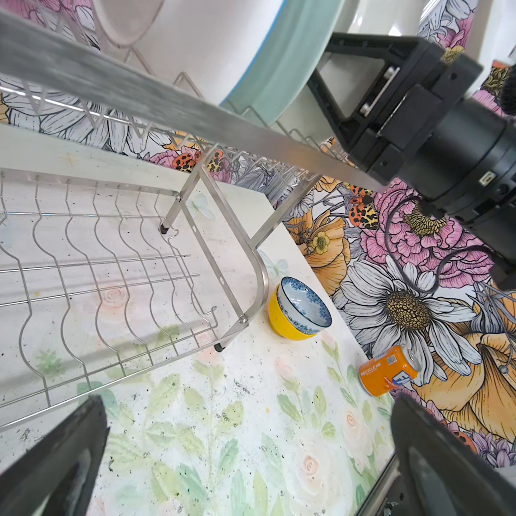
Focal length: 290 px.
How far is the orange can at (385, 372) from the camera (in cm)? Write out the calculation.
Real span ≈ 10.7 cm
Opposite edges: (364, 386), (407, 360)
Apparent span = √((407 - 364)² + (386 - 360)²) = 50 px
Distance from the camera = focal length × real span / apparent span = 290 × 10.7 / 50 = 62.1 cm
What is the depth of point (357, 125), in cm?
18.3
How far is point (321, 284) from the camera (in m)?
0.888
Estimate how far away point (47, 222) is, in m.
0.407
